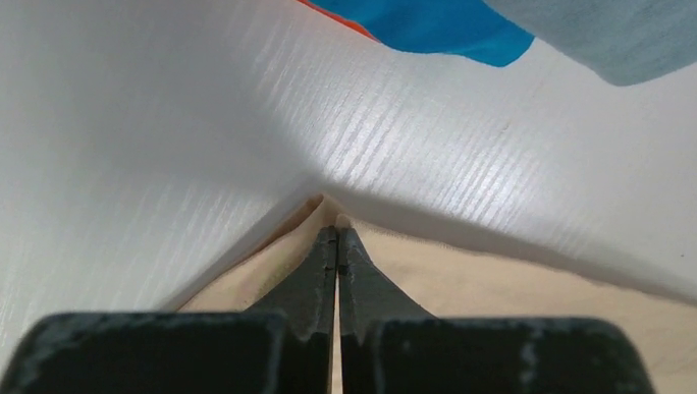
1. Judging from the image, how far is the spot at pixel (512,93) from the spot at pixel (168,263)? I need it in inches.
5.3 inches.
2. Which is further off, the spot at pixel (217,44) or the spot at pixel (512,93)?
The spot at pixel (512,93).
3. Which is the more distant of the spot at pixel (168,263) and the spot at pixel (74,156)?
The spot at pixel (168,263).
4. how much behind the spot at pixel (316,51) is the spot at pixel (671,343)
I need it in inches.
5.1 inches.
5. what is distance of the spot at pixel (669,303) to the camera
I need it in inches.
9.5 inches.
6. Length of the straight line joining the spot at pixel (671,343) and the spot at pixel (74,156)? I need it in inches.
12.5 inches.
